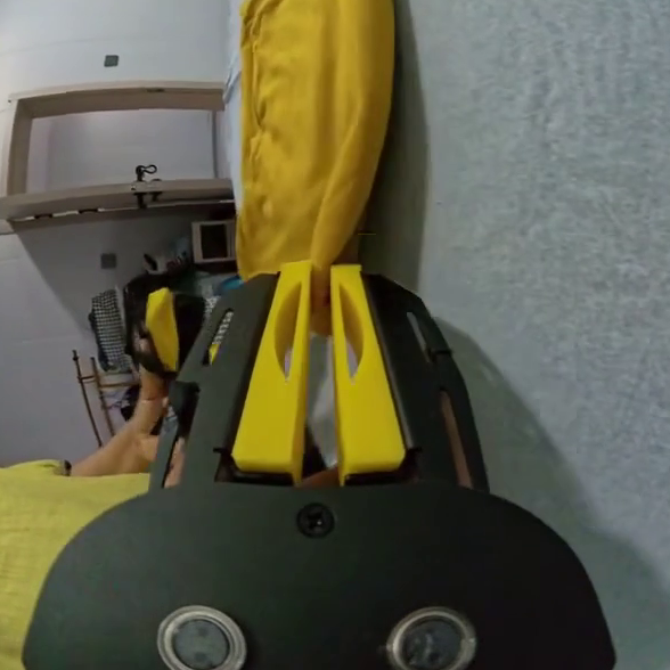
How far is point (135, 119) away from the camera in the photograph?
2.450 meters

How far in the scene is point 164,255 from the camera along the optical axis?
2134 mm

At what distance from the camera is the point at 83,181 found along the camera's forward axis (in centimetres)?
236.2

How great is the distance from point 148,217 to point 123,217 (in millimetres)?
240

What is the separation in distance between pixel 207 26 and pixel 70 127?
5.927 ft

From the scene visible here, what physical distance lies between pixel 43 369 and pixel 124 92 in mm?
2705

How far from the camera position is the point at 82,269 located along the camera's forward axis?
2.213m

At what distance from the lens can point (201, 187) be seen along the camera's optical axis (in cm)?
166.3

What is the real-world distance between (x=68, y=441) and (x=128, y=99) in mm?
3422

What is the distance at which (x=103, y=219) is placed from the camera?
7.289ft

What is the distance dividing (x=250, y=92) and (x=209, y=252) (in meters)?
2.089

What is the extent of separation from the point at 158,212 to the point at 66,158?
137.6cm

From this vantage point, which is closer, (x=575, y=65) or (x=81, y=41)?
(x=575, y=65)

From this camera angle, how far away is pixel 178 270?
84.54 inches

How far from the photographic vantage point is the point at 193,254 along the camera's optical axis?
87.16 inches

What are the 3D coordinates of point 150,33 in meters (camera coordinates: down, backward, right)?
(-2.869, -1.858, -1.838)

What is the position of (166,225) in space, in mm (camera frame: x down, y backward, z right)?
(-929, -2458, -1494)

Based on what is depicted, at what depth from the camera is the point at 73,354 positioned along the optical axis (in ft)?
7.321

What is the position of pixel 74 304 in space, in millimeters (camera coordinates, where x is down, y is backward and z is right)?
(-173, -2235, -2285)

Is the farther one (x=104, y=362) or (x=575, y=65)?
(x=104, y=362)
